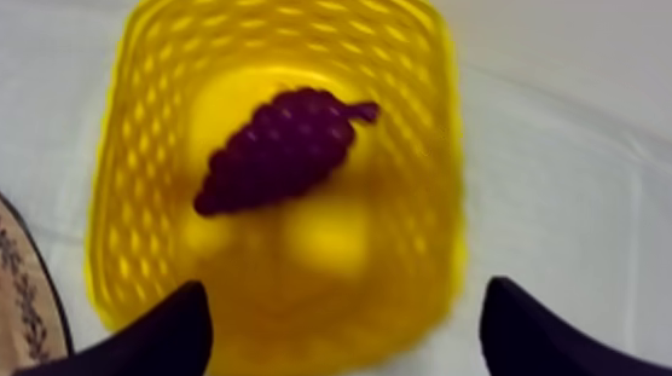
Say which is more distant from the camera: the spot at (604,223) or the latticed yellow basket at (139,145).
spot at (604,223)
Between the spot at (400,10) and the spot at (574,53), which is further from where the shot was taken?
spot at (574,53)
